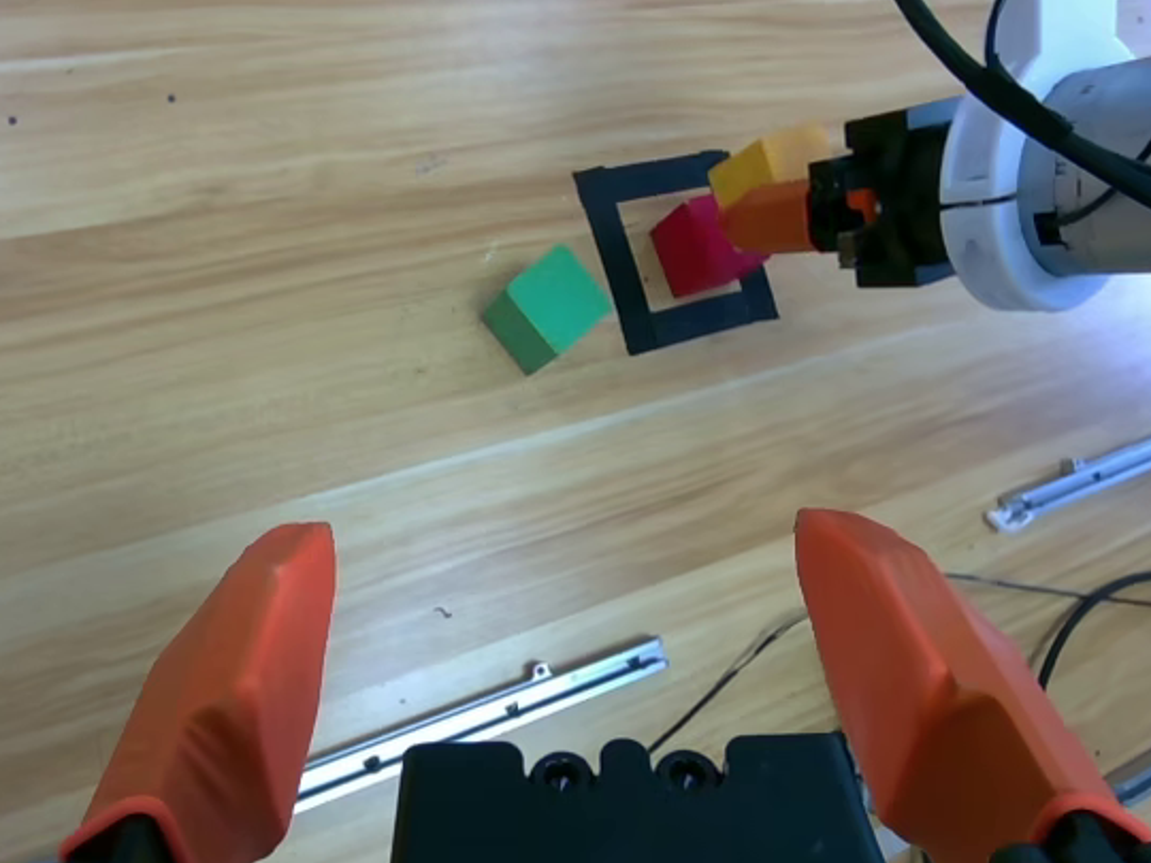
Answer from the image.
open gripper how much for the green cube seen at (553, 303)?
Approx. 0.053 m
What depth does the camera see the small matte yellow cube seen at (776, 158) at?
Approx. 0.368 m
